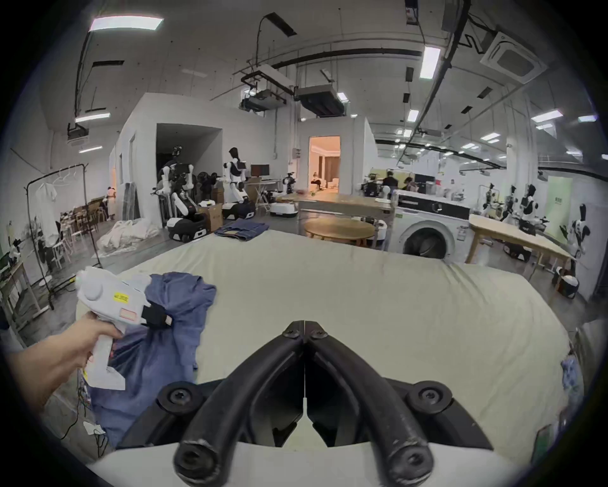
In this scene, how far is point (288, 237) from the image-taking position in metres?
1.03

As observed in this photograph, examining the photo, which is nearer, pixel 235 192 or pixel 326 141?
pixel 235 192

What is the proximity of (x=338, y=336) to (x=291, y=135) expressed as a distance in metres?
6.37

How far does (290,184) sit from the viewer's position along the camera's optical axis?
370.5cm

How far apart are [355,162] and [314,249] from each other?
562.4 centimetres

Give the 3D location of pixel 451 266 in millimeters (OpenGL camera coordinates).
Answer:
(723, -112, -687)

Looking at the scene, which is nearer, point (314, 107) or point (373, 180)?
point (373, 180)

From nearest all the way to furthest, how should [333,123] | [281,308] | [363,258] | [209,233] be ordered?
[281,308]
[363,258]
[209,233]
[333,123]

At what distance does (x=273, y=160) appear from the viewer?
577.9cm

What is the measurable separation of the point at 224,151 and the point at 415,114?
6452 millimetres

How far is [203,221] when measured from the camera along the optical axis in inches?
100.77

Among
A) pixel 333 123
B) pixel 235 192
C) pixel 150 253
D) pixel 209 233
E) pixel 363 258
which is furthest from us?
pixel 333 123

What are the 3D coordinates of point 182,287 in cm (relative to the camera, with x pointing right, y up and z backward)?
(-39.9, -14.4, -49.5)

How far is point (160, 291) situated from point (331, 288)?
0.57 meters

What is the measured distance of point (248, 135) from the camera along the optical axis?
4.75 m

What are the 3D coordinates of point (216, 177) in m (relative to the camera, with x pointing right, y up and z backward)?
(-2.081, 1.556, -3.761)

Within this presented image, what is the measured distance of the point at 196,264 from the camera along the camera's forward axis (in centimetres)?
65.5

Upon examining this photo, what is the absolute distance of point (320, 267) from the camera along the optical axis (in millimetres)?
706

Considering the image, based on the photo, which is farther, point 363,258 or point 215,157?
point 215,157

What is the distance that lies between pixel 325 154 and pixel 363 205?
19.214 ft

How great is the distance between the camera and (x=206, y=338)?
34.3 centimetres

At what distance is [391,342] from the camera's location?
350 millimetres

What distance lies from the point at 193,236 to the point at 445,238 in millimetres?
3014
